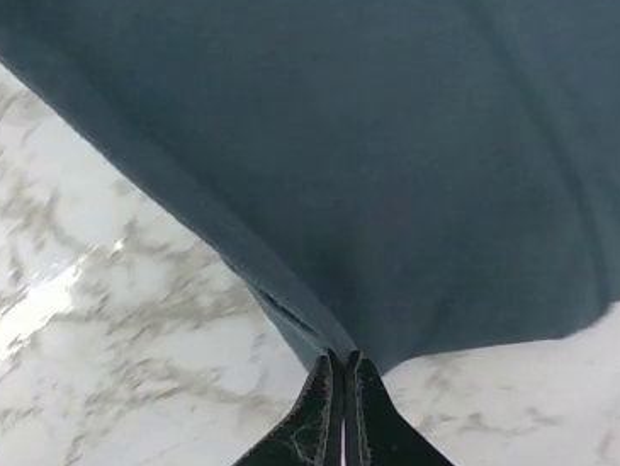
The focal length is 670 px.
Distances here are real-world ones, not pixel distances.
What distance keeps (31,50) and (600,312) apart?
0.673ft

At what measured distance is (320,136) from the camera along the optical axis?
20.9 centimetres

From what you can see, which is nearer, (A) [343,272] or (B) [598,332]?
(A) [343,272]

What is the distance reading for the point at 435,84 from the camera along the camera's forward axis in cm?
21.1

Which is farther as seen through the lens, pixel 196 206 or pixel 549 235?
pixel 549 235

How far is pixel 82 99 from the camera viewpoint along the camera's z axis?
0.192 meters

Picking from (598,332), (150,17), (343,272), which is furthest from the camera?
(598,332)

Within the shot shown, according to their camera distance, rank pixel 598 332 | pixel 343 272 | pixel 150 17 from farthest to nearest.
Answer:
pixel 598 332
pixel 343 272
pixel 150 17

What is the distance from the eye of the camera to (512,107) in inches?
8.57

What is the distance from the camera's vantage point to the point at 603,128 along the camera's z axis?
22.2cm

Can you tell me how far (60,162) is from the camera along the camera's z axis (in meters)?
0.195

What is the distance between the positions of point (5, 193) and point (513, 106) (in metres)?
0.157

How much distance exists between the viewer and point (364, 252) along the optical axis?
217mm

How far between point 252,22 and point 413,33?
49 millimetres

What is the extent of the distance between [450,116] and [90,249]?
0.119m

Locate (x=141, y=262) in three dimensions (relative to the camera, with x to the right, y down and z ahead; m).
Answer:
(-0.051, 0.009, 0.204)

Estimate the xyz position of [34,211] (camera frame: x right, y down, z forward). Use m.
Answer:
(-0.078, -0.006, 0.196)

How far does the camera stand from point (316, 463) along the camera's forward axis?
3.37 inches

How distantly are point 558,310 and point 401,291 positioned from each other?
0.199 ft

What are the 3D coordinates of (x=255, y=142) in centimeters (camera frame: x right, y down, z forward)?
(-1.6, -2.7, 20.6)

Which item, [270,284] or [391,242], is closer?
[270,284]

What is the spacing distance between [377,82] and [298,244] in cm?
5.6

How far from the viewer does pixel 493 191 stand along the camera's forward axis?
0.223m
